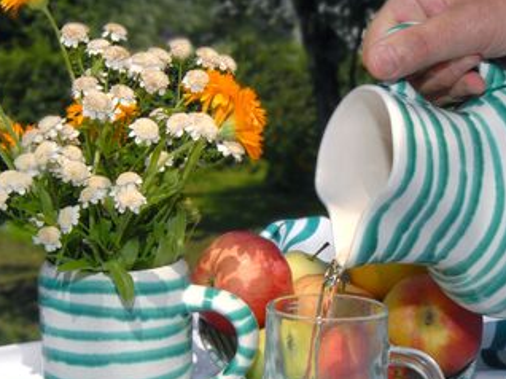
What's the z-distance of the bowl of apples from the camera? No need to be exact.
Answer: I'd estimate 1.19 m.
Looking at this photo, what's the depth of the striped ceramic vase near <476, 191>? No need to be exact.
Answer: Depth: 0.98 m.
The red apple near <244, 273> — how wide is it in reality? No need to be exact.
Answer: Maybe 0.07 m.
